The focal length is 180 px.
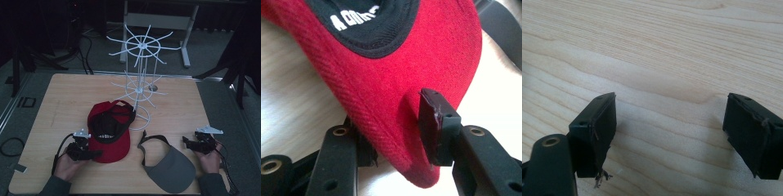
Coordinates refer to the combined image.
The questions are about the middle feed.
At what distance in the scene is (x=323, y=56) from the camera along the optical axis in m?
0.068

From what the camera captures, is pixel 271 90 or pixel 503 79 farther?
pixel 503 79

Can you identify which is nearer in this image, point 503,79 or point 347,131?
point 347,131

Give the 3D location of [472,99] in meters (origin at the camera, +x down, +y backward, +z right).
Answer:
(0.001, -0.168, 0.075)

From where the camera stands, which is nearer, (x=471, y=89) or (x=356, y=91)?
(x=356, y=91)

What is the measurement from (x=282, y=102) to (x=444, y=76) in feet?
0.387

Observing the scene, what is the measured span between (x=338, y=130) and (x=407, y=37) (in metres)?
0.090

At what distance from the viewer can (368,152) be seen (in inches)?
2.99

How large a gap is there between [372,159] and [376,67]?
52mm

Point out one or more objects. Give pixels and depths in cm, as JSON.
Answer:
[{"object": "curved red brim", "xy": [392, 82], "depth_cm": 10.5}]

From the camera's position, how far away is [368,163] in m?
0.077

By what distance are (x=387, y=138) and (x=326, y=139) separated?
2.5 centimetres

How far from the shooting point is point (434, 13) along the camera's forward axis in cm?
16.2

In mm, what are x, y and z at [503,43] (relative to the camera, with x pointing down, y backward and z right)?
(-62, -208, 127)

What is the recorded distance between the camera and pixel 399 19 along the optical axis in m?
0.135

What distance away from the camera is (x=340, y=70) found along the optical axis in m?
0.073

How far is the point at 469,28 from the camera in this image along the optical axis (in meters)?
0.175

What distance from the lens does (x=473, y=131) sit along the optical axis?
0.075 meters
